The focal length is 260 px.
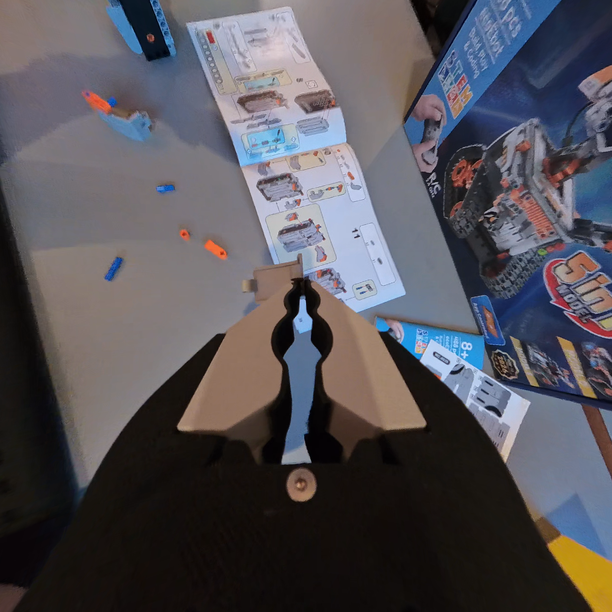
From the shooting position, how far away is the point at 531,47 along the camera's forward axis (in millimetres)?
168

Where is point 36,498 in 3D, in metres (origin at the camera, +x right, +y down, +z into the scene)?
(-0.205, 0.147, 0.195)

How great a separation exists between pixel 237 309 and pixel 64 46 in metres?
0.33

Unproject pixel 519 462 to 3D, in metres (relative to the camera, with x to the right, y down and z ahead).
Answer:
(0.226, 0.166, 0.272)

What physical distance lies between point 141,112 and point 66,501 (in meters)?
0.35

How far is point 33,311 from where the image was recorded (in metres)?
0.23

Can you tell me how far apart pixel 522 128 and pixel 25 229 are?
0.42 meters

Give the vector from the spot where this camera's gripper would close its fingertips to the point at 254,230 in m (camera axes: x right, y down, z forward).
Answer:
(-0.052, -0.065, 0.114)

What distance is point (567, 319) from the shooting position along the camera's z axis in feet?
0.63

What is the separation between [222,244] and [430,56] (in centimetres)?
36.0

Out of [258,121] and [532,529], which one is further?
[258,121]

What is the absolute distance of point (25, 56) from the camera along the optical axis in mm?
258

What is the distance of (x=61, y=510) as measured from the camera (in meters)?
0.20

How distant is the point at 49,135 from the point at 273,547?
383 mm

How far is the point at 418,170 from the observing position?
304mm

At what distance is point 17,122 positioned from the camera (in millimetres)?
248

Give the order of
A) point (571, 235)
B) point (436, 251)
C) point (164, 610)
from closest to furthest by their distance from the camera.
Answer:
point (164, 610) → point (571, 235) → point (436, 251)

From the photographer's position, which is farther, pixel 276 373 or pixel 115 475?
pixel 276 373

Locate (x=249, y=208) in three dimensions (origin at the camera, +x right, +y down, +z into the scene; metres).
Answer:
(-0.059, -0.103, 0.269)

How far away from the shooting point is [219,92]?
27.3 cm

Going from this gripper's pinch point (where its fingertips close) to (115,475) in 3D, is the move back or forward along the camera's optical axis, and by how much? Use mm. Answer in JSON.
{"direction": "back", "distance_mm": 98}

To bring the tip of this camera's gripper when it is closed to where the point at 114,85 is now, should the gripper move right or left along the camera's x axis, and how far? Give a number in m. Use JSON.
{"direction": "left", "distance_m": 0.197}

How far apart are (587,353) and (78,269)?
0.42 metres

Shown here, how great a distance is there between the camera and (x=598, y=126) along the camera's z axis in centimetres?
14.8

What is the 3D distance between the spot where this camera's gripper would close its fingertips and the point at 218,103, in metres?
0.24

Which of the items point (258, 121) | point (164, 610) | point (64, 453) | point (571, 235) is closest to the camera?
point (164, 610)

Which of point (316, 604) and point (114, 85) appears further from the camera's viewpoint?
point (114, 85)
